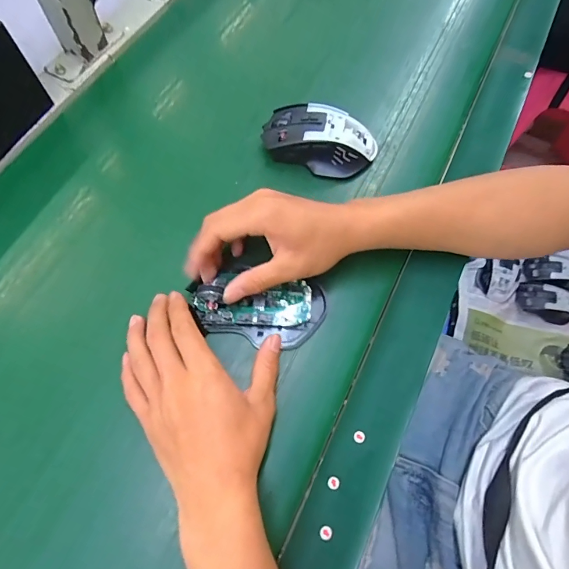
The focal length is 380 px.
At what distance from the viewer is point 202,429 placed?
25.2 centimetres

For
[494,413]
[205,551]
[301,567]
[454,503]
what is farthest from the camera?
[494,413]

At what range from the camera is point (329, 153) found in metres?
0.38

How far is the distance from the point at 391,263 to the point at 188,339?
0.622ft

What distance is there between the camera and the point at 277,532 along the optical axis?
0.26m

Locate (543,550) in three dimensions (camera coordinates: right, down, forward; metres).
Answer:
(0.219, 0.225, 0.325)

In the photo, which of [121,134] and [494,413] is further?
[121,134]

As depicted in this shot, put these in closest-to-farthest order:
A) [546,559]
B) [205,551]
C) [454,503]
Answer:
[205,551] → [546,559] → [454,503]

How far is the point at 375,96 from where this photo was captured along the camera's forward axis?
158.4 cm

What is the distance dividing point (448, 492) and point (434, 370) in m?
0.14

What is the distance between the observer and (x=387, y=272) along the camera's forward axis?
0.35 meters

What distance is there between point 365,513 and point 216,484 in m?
0.12

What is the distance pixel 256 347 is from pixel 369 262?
0.13m

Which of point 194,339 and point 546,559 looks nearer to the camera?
point 194,339

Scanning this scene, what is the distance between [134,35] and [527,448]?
0.64 metres

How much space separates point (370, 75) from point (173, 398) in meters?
1.53

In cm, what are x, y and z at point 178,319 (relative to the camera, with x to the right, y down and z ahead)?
(-8.0, 2.6, 29.2)

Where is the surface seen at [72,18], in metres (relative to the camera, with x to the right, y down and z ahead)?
(-0.223, -0.280, 0.404)

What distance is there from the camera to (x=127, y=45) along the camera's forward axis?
479 mm

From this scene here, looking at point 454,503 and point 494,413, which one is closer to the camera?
point 454,503

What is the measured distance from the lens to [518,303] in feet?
2.41

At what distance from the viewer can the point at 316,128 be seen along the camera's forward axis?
1.229 ft

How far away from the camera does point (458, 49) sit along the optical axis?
48.2 centimetres
